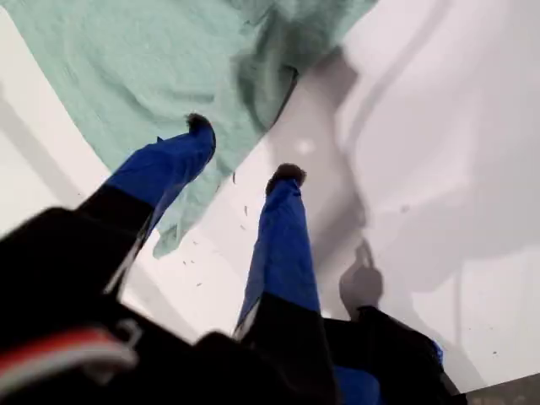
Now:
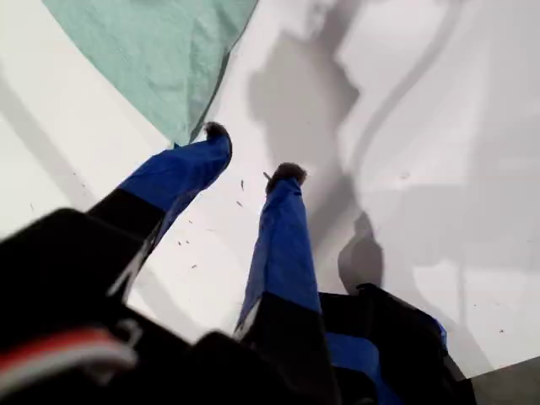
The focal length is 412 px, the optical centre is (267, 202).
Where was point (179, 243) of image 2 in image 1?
[184, 262]
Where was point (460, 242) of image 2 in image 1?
[457, 271]
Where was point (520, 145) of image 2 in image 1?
[517, 185]
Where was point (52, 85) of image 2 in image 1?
[54, 111]
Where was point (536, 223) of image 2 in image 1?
[530, 257]
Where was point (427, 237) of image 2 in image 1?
[425, 265]
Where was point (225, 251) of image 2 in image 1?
[230, 271]
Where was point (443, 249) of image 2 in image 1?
[441, 276]
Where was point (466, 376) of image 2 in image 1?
[460, 391]
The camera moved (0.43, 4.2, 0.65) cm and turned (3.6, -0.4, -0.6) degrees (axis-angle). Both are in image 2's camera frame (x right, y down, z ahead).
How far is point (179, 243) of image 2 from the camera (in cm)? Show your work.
Match in image 1: (184, 262)
Lens distortion: small
Without the rotation = (184, 262) rotated by (-3.6, 0.4, 0.6) degrees = (185, 288)
Disparity in y = 288 − 243 = 45 px
Pixels from centre = 288 − 202 = 86 px
Depth = (focal length × move down − pixels from centre × move ahead) / disparity = (412 × 4.2 − 86 × 0.65) / 45 = (1730.4 − 55.9) / 45 = 1674.5 / 45 = 37.2 cm
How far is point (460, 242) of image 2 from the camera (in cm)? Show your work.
Match in image 1: (457, 271)
Lens distortion: small
Without the rotation = (457, 271) rotated by (-3.6, 0.4, 0.6) degrees = (462, 300)
Disparity in y = 300 − 242 = 58 px
Pixels from centre = 300 − 202 = 98 px
Depth = (focal length × move down − pixels from centre × move ahead) / disparity = (412 × 4.2 − 98 × 0.65) / 58 = (1730.4 − 63.7) / 58 = 1666.7 / 58 = 28.7 cm
